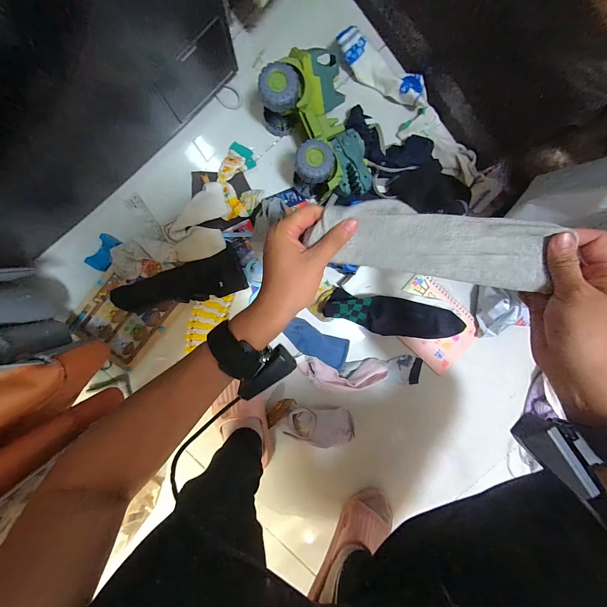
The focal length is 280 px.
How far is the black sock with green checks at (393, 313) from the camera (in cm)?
51.4
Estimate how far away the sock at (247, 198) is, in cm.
49.2
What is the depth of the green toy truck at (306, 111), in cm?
45.5
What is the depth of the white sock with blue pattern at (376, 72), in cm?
48.3
